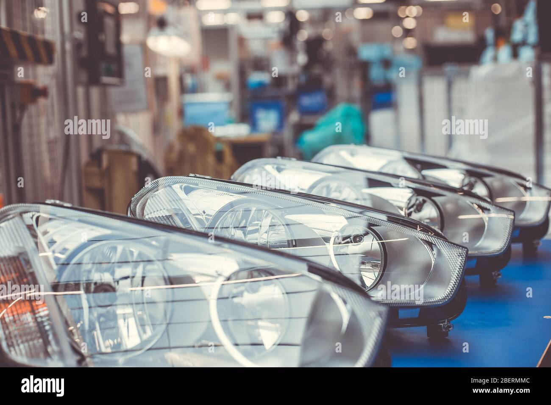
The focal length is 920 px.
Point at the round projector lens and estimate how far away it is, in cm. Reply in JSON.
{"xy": [253, 312], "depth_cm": 114.2}
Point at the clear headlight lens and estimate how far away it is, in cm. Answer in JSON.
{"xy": [314, 234], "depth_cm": 138.7}
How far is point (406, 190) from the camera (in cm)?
159.8
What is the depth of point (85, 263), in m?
1.187
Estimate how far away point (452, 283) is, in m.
1.304
